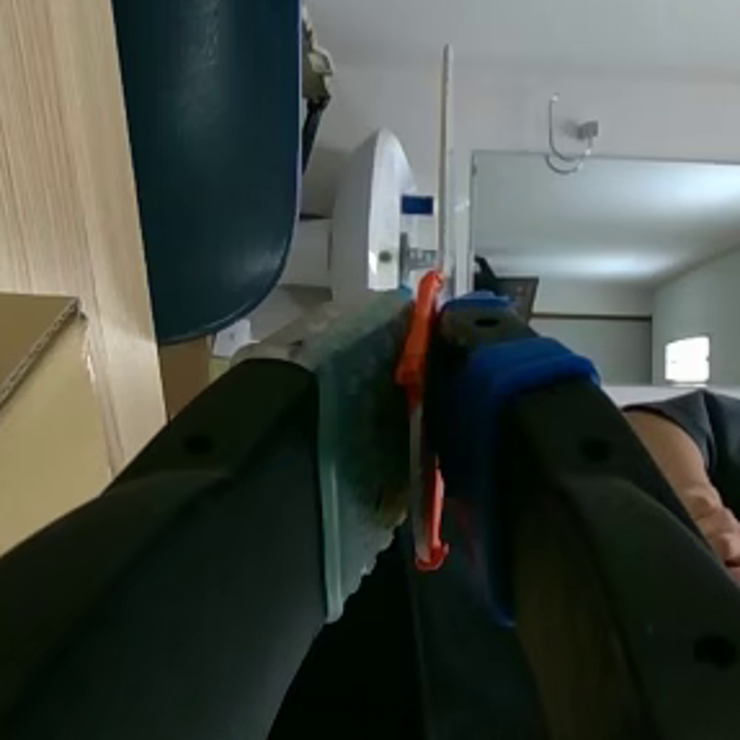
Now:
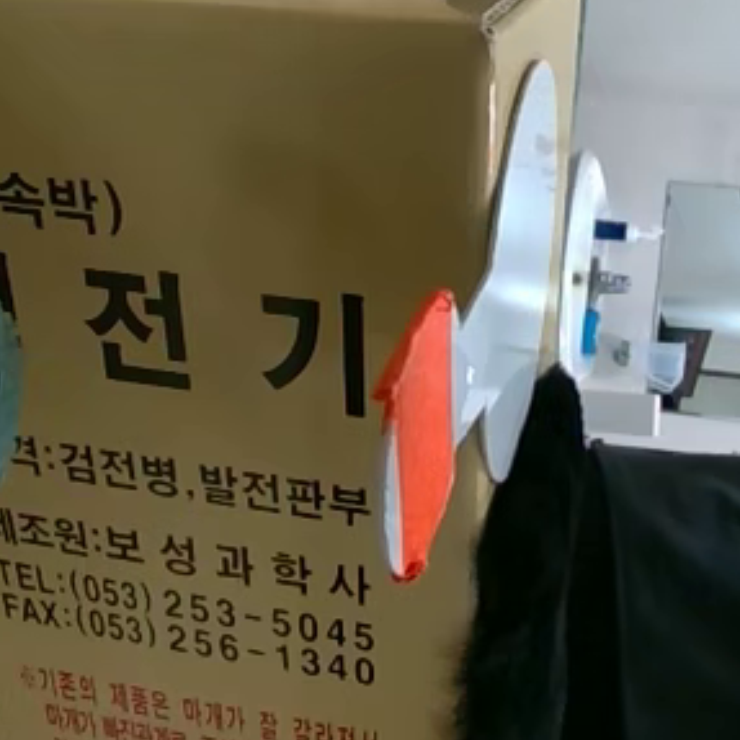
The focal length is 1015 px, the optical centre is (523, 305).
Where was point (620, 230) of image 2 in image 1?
[426, 204]
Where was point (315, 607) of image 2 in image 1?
out of view
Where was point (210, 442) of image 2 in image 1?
out of view
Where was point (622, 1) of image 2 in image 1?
out of view
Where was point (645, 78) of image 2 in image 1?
[441, 47]
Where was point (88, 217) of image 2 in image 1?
out of view
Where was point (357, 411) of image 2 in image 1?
out of view
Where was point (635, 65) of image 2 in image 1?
[429, 35]
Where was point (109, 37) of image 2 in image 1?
out of view
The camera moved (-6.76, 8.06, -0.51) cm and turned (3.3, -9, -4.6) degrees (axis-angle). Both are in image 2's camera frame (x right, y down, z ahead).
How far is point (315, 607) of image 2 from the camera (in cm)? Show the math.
Same point in image 1: out of view, so can't triangulate
Depth by eye ~ 17.5 cm
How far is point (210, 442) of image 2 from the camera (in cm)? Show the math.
Same point in image 1: out of view, so can't triangulate
Depth by eye ~ 16.4 cm
